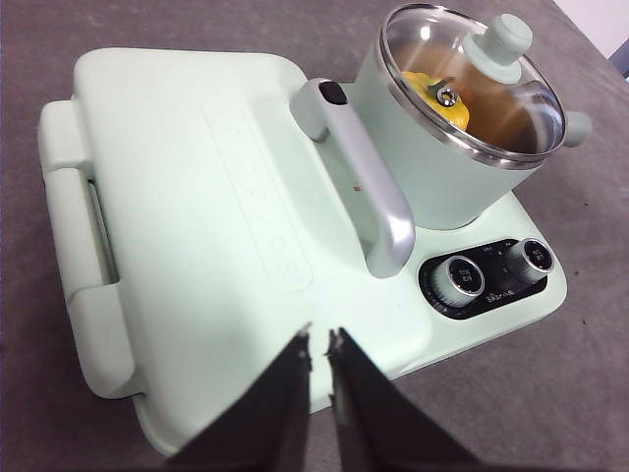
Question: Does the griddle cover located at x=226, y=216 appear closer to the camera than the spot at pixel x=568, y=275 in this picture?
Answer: yes

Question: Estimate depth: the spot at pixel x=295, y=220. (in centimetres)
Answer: 27.2cm

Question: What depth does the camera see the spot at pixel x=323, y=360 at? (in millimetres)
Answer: 233mm

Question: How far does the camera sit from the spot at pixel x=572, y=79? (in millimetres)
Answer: 748mm

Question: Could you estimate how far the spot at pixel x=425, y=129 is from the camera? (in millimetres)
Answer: 287mm

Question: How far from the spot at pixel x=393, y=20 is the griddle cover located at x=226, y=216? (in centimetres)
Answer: 19.6cm

